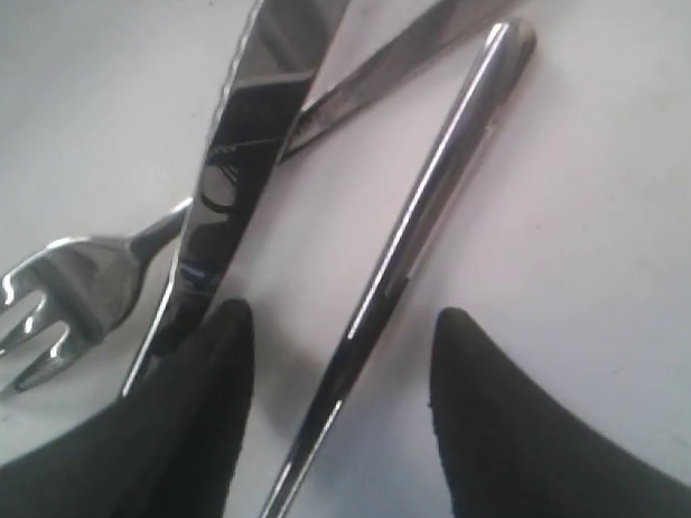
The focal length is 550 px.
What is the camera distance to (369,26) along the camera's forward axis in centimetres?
11.8

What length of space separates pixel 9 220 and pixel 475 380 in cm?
10.7

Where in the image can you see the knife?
(260, 111)

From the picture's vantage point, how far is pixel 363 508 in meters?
0.13

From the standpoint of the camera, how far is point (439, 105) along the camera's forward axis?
0.391 feet

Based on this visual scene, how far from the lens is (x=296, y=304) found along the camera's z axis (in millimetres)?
125

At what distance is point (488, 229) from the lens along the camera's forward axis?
122 mm

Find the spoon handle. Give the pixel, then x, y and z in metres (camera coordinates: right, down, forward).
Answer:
[438, 177], at (0.020, -0.018, 0.121)

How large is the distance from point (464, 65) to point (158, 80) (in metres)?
0.07

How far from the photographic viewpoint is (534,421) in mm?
89

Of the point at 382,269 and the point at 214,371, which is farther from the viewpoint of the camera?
the point at 382,269

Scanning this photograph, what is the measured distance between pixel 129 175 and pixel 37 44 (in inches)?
1.38

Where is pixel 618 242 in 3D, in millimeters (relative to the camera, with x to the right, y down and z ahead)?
(60, -4, 121)

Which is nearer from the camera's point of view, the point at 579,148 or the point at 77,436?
the point at 77,436

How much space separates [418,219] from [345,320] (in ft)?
0.09

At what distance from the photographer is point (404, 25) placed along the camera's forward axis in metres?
0.12

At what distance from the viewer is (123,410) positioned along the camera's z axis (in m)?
0.09

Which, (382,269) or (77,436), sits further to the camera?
(382,269)

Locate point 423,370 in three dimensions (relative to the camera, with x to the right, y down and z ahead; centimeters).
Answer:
(1.8, 2.5, 12.5)
